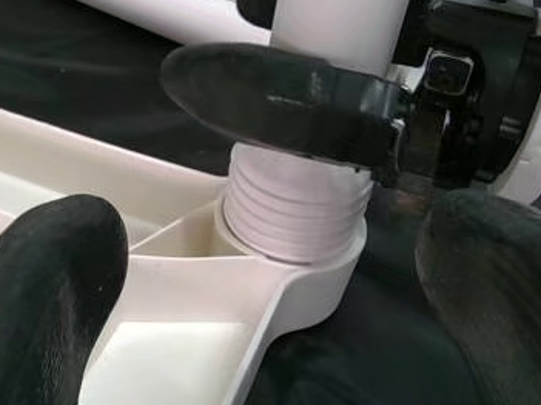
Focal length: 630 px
the point at [279, 194] observed depth - 22 cm.
the point at [131, 331] observed depth - 22 cm.
the point at [108, 220] observed depth - 9 cm.
the point at [534, 22] observed depth - 17 cm.
the point at [108, 36] observed depth - 42 cm.
